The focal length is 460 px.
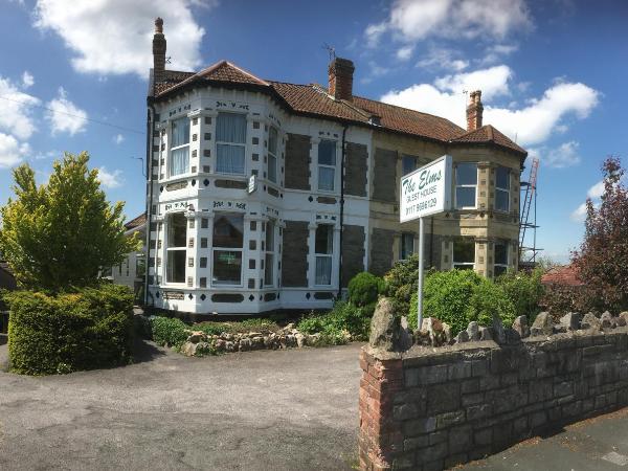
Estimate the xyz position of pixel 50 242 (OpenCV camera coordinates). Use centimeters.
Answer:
(-632, 16, 1098)

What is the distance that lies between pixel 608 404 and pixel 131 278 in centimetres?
2963

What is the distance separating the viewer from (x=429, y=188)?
572cm

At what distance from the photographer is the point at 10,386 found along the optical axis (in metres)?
8.08

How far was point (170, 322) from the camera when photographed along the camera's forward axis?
12.0 metres

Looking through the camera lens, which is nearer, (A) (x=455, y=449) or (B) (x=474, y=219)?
(A) (x=455, y=449)

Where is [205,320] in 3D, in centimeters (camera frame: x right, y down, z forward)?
(-320, 252, 1352)

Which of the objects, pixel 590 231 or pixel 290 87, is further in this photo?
pixel 290 87

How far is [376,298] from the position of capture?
14.5 meters

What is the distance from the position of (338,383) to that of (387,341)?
14.3 feet

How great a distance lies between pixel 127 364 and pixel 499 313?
8072 mm

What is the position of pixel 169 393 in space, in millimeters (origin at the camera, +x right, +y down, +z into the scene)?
(-2496, 2712, 7871)

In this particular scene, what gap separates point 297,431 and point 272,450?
0.73 metres

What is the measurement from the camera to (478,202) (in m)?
19.1

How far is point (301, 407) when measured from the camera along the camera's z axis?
7051 mm

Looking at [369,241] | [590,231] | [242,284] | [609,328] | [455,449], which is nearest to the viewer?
[455,449]

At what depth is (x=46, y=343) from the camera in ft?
29.8

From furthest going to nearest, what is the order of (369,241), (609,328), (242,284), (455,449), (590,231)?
(369,241) → (242,284) → (590,231) → (609,328) → (455,449)

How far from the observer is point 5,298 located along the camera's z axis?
31.4ft

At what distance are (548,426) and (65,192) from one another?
11.2 metres

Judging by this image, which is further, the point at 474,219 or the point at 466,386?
the point at 474,219

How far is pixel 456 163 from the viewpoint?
64.2 ft

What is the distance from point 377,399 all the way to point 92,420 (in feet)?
13.9
